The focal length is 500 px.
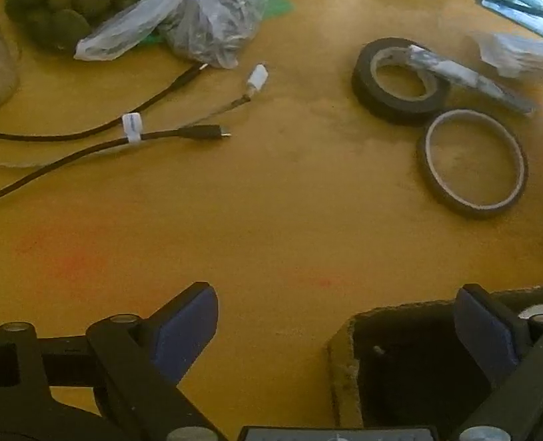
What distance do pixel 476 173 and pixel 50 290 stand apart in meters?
0.273

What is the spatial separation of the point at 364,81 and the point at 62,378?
274mm

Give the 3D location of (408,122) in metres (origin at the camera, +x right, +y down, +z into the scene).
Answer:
(0.089, -0.064, 0.313)

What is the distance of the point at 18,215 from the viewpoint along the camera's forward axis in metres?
0.291

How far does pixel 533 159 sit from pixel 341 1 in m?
0.195

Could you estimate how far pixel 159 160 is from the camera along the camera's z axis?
307mm

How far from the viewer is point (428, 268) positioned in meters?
0.274

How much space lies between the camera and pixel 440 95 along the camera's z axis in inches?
12.32

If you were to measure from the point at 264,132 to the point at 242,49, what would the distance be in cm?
7.6

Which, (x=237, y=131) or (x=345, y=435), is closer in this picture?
(x=345, y=435)

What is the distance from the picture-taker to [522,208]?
0.289m

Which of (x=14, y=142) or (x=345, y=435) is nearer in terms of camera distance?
(x=345, y=435)

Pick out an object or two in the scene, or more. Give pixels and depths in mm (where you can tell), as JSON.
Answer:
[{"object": "cardboard box", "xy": [417, 374]}, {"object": "wooden table", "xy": [288, 202], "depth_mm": 294}]

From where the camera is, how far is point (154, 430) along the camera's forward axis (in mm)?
66

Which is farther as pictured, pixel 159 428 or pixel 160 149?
pixel 160 149

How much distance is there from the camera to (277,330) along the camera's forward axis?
0.857 ft

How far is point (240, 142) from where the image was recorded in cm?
31.2

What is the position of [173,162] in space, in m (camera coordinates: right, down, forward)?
(-0.062, -0.035, 0.306)
